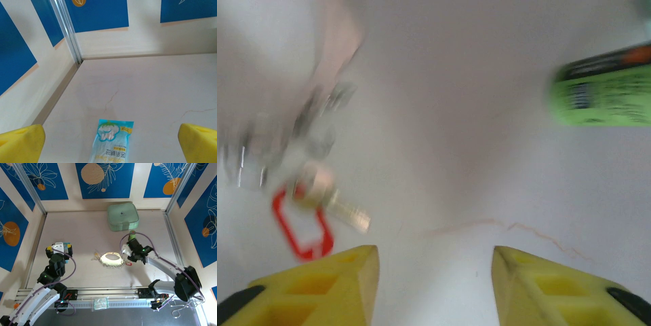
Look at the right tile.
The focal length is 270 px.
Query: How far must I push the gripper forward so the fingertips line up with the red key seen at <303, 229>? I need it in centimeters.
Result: Something like 5.1 cm.
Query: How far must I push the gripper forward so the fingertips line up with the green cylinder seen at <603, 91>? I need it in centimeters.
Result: Something like 9.9 cm.
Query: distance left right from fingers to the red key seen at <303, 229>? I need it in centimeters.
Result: My estimate is 7.7 cm left.
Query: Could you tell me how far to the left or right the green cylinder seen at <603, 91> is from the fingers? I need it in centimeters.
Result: Estimate: 10.4 cm right.
